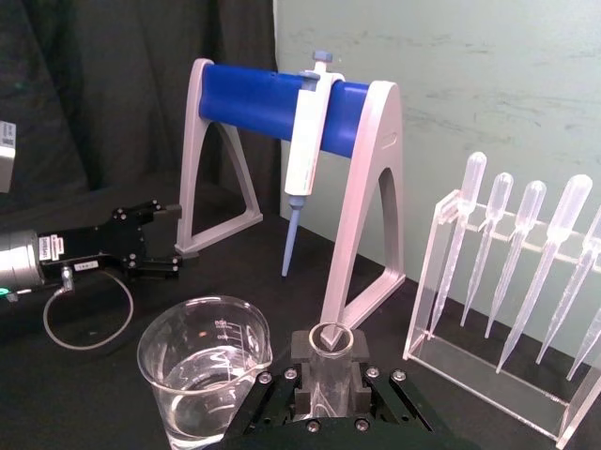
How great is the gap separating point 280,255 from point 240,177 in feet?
0.490

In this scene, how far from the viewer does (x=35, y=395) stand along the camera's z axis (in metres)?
0.367

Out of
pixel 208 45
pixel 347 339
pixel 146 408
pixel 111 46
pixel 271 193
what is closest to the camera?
pixel 347 339

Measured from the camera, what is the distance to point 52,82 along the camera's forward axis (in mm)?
661

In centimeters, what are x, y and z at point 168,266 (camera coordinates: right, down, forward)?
(-14.1, 4.4, 39.8)

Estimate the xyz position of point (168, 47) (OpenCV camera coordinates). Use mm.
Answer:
(-275, -376, 772)

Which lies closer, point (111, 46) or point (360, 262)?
point (360, 262)

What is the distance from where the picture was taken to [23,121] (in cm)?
65.3

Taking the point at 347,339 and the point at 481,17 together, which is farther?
the point at 481,17

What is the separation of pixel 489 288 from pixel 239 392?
68.4cm

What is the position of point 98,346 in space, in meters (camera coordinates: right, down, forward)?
(-0.209, 0.126, 0.382)

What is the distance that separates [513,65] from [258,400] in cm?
67.6

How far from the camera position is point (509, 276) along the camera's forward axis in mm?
316

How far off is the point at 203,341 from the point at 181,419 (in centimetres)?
7.6

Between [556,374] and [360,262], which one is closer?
[556,374]

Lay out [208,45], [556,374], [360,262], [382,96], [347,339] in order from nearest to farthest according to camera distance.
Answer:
[347,339], [382,96], [556,374], [360,262], [208,45]

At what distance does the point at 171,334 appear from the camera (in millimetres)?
300

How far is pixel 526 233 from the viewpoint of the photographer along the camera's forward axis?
289 millimetres

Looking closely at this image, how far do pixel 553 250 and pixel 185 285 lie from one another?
16.90 inches

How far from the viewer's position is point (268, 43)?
88.5cm

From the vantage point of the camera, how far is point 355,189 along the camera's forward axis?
1.163ft

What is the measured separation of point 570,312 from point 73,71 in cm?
102.6

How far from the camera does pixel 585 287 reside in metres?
0.644
